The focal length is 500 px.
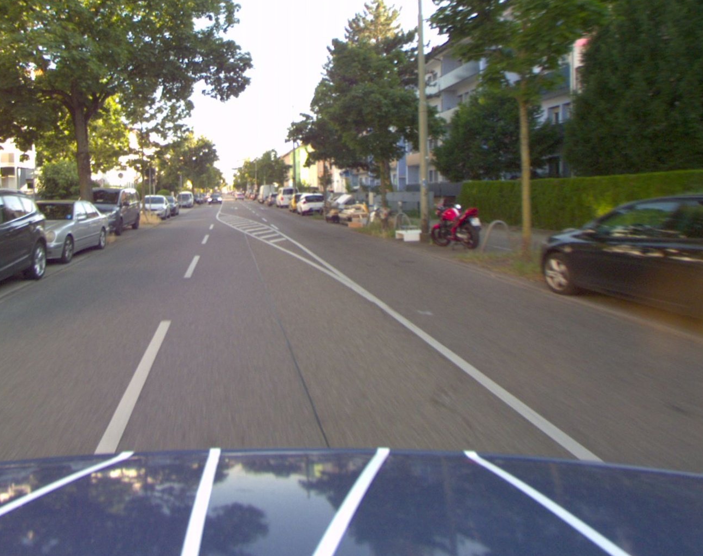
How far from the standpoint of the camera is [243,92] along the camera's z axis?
15.8 meters

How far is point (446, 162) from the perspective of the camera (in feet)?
87.4

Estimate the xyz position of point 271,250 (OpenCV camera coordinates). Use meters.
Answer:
(-2.26, -0.71, 13.35)

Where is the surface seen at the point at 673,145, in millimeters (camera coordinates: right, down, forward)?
(7930, -3600, 15286)

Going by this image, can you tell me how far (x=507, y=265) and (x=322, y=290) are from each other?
4.53 meters

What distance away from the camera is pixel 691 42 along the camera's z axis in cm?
1429

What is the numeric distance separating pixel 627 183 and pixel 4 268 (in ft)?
47.0

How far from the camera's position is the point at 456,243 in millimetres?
13515

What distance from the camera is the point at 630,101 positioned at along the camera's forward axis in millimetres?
15257

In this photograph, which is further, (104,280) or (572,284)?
(104,280)

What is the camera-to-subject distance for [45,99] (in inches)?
562

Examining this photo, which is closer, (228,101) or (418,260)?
(418,260)

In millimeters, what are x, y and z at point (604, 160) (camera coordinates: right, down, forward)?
(7024, -3590, 16821)

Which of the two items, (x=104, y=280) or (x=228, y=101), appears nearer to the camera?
(x=104, y=280)

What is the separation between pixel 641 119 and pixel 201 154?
47647mm

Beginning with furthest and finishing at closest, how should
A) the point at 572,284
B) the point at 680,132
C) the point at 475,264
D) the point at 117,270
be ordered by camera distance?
the point at 680,132 > the point at 475,264 > the point at 117,270 > the point at 572,284

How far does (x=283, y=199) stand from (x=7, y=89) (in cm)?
3709

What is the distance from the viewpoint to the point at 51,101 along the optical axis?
46.0 feet

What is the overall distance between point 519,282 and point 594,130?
9.45 meters

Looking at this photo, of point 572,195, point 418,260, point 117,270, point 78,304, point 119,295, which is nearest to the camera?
point 78,304

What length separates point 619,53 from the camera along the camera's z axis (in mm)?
15307

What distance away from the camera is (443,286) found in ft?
31.2

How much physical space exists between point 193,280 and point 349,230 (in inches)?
484
